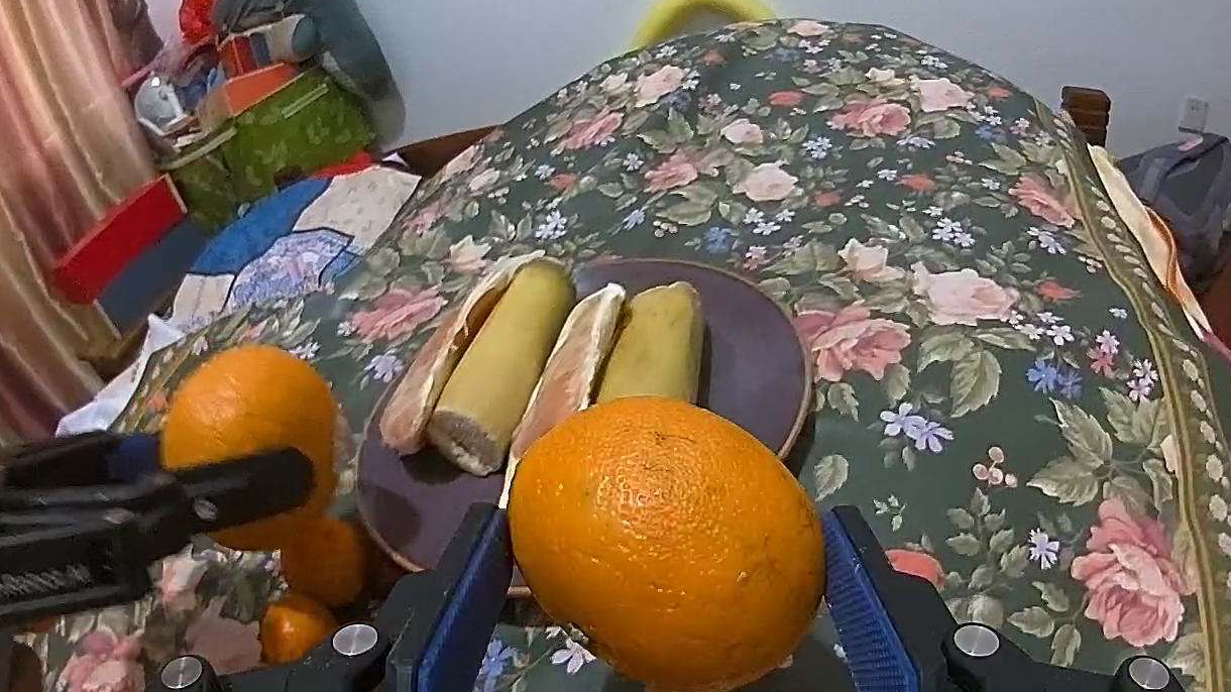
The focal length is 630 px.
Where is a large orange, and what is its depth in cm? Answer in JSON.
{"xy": [664, 533], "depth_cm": 9.3}
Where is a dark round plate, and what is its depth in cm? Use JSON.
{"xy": [754, 368], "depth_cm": 24.5}
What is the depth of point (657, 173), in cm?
43.9
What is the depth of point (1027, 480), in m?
0.202
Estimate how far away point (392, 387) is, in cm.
28.5
